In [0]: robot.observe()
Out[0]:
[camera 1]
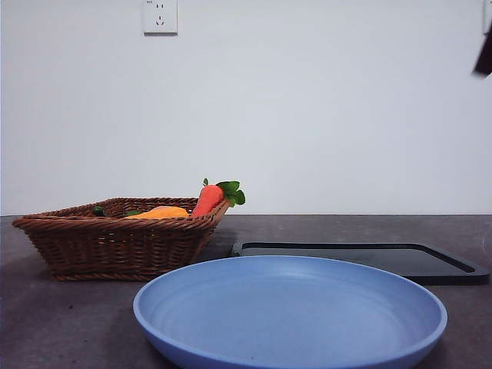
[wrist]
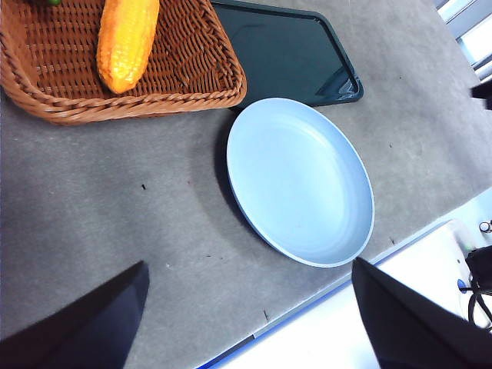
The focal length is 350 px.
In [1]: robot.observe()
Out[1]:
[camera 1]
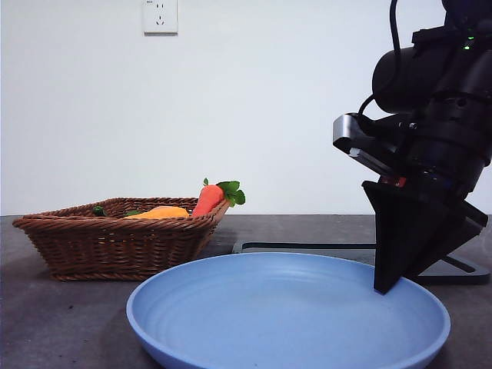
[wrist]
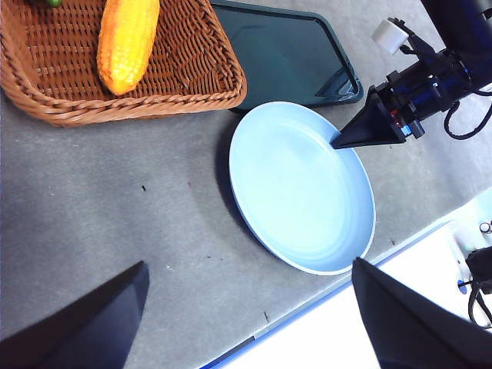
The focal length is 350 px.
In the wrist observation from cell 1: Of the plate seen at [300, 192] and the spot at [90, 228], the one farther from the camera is the plate seen at [300, 192].
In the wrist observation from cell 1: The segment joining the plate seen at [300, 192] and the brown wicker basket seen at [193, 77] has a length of 0.17 meters.
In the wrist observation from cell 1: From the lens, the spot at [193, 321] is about 0.29 meters away.
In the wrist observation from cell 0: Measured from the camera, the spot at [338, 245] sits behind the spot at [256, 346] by 0.08 meters.
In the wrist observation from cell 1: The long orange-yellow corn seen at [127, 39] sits 0.29 meters from the camera.
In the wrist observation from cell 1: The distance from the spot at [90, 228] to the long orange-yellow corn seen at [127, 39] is 0.16 meters.
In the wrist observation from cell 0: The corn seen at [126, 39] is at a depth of 0.29 meters.
